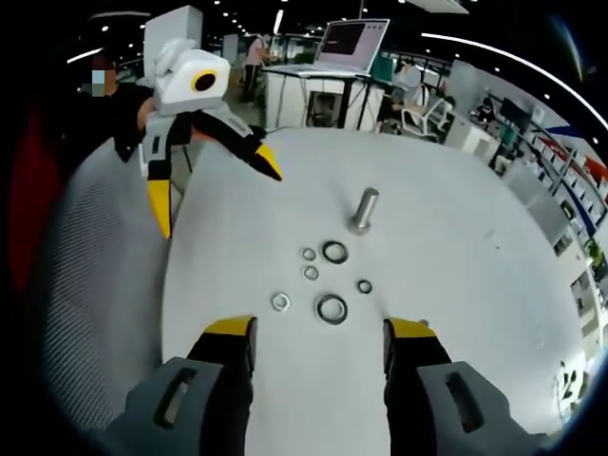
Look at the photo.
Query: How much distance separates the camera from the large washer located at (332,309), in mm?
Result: About 199 mm.
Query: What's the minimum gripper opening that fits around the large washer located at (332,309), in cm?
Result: Looks like 3.2 cm.
